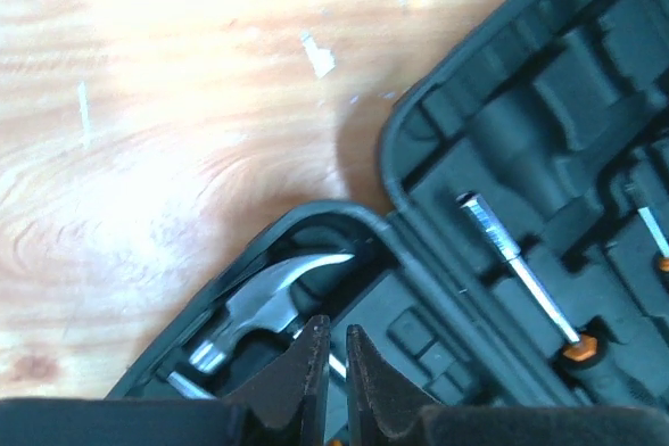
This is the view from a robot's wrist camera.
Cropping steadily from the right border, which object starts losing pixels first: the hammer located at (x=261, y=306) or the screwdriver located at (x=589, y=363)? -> the screwdriver
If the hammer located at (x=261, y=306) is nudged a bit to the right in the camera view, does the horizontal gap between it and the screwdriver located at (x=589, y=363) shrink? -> yes
